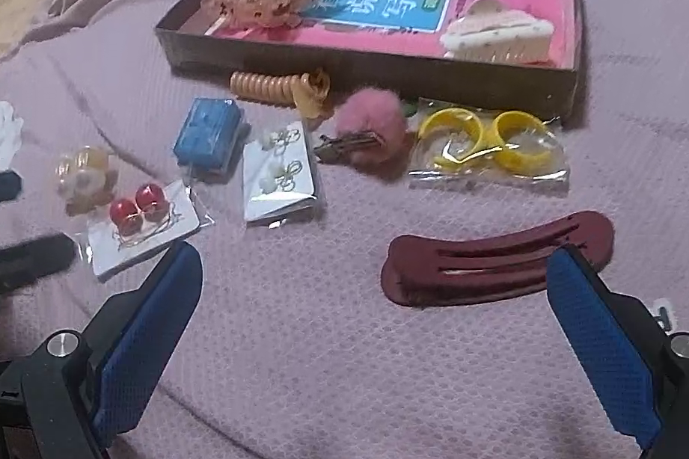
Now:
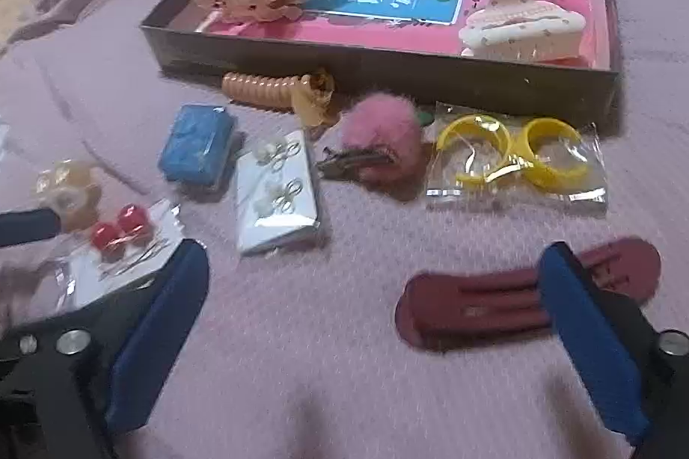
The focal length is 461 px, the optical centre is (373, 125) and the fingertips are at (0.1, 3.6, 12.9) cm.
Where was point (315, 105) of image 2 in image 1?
[313, 99]
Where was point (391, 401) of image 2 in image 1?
[376, 349]
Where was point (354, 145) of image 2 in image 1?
[346, 131]
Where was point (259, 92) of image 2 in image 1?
[263, 89]
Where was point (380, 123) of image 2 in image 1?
[369, 112]
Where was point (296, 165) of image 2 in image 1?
[296, 150]
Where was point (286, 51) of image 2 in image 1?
[288, 52]
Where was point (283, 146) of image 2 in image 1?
[285, 134]
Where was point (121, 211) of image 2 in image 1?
[138, 190]
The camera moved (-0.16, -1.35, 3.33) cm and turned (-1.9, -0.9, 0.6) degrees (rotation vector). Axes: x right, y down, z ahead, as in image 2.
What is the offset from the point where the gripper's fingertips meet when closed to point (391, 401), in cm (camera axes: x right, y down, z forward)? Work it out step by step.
Match in image 1: (376, 349)
Lens distortion: too large to triangulate
Estimated depth ≈ 14.7 cm
Right of the camera ≈ 0.7 cm
Down from the camera ≈ 10.2 cm
Offset = (right, down, depth) - fingertips = (0.7, 10.2, 14.7) - (0.1, 3.6, 12.9) = (0.6, 6.6, 1.8) cm
If I closed now, would that point be between the fingertips? no
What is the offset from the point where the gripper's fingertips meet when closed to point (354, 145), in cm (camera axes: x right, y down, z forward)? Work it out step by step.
Match in image 1: (346, 131)
Lens distortion: small
Corrected for the turn = (346, 131) rotated by (1.9, 0.9, -0.6) degrees = (353, 116)
Disparity in y = 116 - 145 = -29 px
Pixels from centre = 116 - 125 = -9 px
Depth = (focal length · move down - pixels from centre · move ahead) / disparity = (461 · (-1.35) - (-9) · 3.33) / (-29) = (-622.35 - (-29.97)) / (-29) = -592.38 / (-29) = 20.4 cm
Right of the camera = (x - centre x) · depth / focal length = (354 - 373) · 20.4 / 461 = -0.8 cm
Down from the camera = (y - centre y) · depth / focal length = (145 - 125) · 20.4 / 461 = 0.9 cm
Offset = (right, down, depth) - fingertips = (-0.8, 0.9, 20.4) - (0.1, 3.6, 12.9) = (-0.9, -2.7, 7.5) cm
If I closed now, would that point be between the fingertips? no
